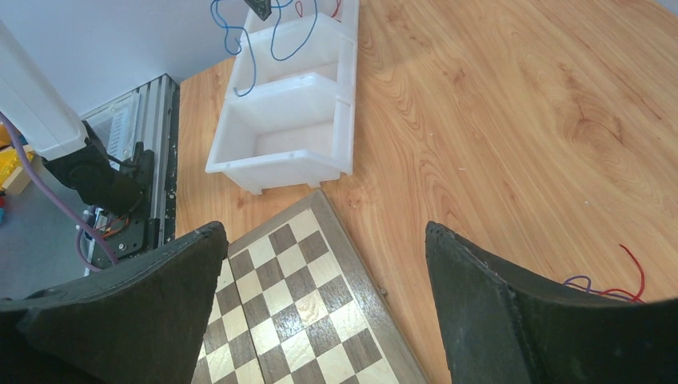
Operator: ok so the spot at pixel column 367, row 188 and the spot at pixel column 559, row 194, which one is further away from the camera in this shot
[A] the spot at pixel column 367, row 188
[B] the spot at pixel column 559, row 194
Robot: A
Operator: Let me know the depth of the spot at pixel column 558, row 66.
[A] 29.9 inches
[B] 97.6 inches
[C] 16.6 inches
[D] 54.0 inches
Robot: C
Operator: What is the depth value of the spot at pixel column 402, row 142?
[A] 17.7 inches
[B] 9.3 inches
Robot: A
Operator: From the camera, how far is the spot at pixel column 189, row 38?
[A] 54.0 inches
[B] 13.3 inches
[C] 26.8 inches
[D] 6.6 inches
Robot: C
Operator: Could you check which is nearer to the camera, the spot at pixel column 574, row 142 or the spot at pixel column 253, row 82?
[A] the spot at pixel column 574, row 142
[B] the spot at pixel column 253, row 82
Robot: A
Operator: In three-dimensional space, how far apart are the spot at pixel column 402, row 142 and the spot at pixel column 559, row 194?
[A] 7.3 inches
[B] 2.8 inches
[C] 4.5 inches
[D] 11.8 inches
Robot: A
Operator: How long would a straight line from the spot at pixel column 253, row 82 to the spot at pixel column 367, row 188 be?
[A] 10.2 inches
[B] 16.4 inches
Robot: A
